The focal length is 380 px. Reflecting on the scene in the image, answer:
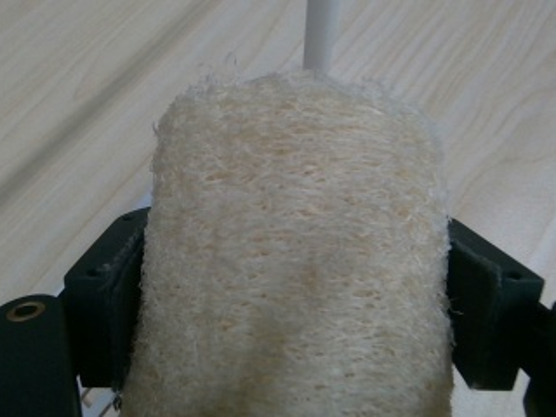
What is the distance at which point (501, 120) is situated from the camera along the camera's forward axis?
0.527 feet

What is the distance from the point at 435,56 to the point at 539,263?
0.096 m

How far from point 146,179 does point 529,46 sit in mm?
177

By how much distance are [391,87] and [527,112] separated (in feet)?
0.180

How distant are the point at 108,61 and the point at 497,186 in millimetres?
176

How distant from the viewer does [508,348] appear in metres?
0.071

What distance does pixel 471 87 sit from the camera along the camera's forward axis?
6.56 inches

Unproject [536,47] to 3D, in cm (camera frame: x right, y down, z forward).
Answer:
(11.3, -7.1, 17.4)

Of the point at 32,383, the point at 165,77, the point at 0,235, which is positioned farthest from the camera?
the point at 165,77

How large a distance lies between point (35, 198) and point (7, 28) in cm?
10.2

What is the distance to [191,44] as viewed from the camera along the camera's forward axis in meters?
0.176

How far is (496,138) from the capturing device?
0.516 ft

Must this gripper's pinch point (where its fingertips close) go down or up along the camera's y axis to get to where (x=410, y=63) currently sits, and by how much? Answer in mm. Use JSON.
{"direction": "up", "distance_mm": 72}

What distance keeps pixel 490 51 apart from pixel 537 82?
2.3cm

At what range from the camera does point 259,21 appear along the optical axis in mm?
181

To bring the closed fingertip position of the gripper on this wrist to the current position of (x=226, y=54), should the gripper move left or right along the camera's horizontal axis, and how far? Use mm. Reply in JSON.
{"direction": "left", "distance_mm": 25}

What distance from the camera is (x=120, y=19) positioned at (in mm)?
182

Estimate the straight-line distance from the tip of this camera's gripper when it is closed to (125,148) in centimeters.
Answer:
8.4

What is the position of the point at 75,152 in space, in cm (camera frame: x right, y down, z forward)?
(-8.7, -2.4, 15.5)

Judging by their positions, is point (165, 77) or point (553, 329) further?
point (165, 77)

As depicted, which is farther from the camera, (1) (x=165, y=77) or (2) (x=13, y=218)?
(1) (x=165, y=77)

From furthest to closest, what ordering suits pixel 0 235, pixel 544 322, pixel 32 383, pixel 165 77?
pixel 165 77
pixel 0 235
pixel 544 322
pixel 32 383

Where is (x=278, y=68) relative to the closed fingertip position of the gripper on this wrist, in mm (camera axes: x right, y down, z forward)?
(0, -71, 57)

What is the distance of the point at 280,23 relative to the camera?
18.0cm

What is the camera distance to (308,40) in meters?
0.099

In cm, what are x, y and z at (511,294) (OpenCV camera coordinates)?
(4.1, 1.5, 6.9)

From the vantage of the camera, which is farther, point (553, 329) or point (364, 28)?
point (364, 28)
